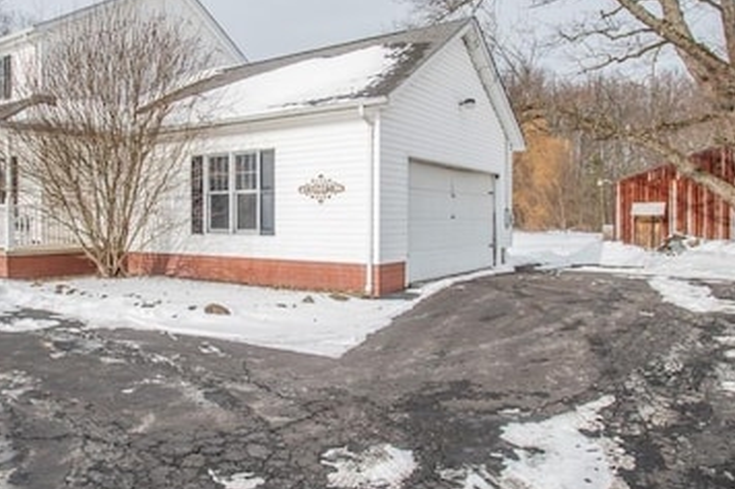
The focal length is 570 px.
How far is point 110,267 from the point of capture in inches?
460

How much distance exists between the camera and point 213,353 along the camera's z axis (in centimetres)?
625

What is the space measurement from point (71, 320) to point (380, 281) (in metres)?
5.01

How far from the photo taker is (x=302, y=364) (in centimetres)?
605

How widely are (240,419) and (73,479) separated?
1.34 metres

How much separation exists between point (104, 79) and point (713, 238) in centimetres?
1909

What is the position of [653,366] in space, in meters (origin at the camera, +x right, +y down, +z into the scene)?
(2.69, 1.14, 6.14)

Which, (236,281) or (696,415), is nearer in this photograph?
(696,415)

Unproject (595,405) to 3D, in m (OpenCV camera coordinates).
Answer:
(1.78, 1.27, 5.08)

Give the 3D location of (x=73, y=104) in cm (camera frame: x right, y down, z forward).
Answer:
(-594, -283, 1063)

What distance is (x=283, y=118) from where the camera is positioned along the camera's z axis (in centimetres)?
1041

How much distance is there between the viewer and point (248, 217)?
1110cm

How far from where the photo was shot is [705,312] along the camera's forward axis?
8374 millimetres

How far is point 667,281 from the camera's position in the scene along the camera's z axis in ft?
37.0

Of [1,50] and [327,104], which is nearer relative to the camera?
[327,104]

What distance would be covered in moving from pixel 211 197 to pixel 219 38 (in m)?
9.13

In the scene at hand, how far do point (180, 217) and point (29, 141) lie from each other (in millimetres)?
3413

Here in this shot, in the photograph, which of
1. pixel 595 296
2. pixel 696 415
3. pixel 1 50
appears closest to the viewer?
pixel 696 415

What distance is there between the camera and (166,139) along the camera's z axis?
11.7 m

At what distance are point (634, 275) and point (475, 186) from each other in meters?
3.86

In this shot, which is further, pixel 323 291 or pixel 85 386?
pixel 323 291

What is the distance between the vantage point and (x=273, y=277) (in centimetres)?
1080

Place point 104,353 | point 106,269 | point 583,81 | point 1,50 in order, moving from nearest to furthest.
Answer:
point 104,353, point 106,269, point 1,50, point 583,81
